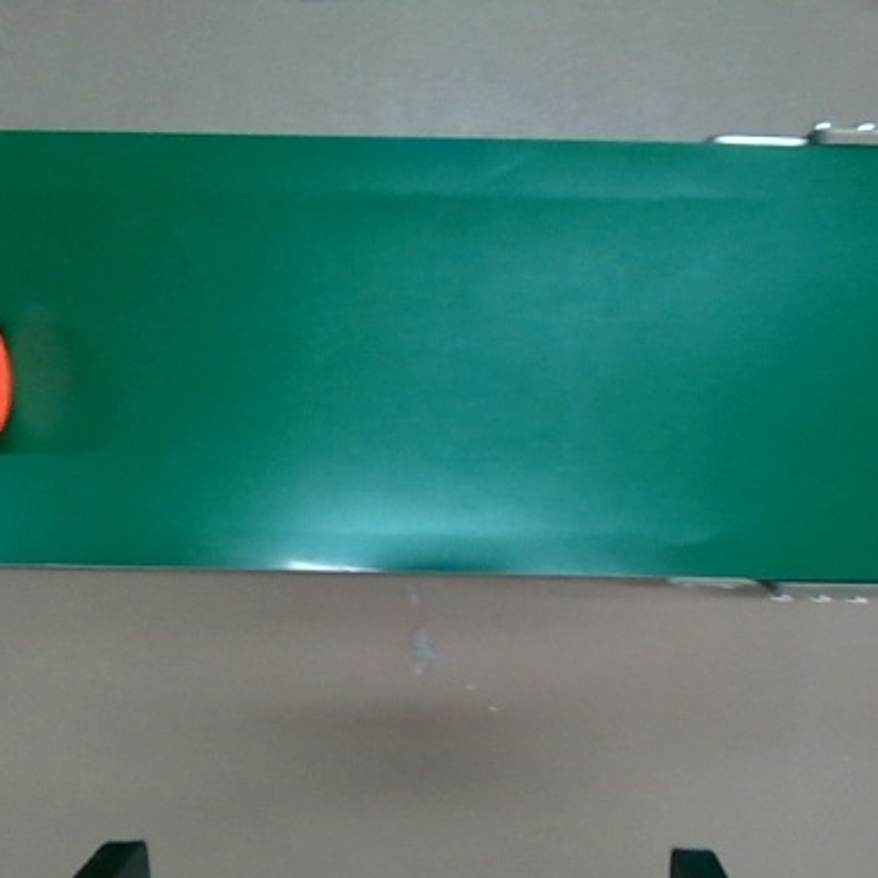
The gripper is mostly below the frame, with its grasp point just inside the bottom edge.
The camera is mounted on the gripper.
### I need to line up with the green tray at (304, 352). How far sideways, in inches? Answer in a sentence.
The lateral shift required before the jaws line up with the green tray at (304, 352) is 1.9 in left.

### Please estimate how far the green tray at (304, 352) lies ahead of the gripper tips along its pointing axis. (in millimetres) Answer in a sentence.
Depth-wise, along the approach, the green tray at (304, 352) lies in front of the fingers by 156 mm.

